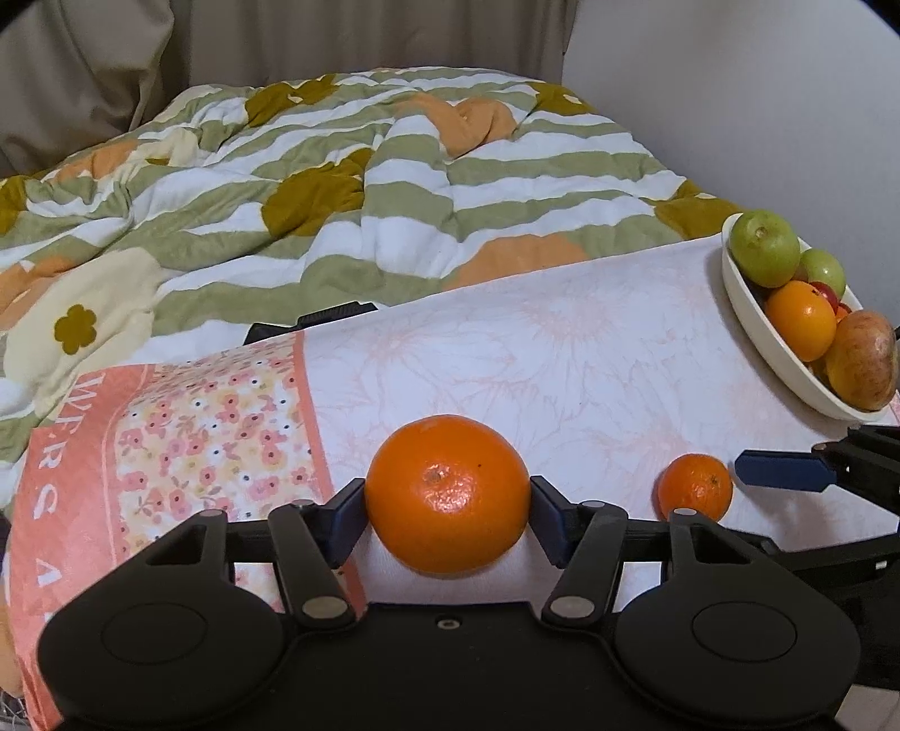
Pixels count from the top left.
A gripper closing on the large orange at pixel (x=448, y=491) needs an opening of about 5.4 centimetres.
